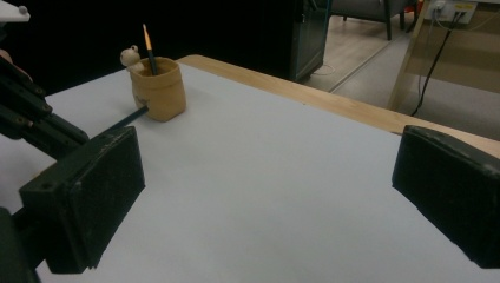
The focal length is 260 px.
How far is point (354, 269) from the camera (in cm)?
21.7
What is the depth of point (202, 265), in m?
0.223
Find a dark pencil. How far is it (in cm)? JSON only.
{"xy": [150, 48], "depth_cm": 39.9}
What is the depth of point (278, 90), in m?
0.519
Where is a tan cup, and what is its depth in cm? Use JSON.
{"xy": [158, 92], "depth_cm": 37.1}
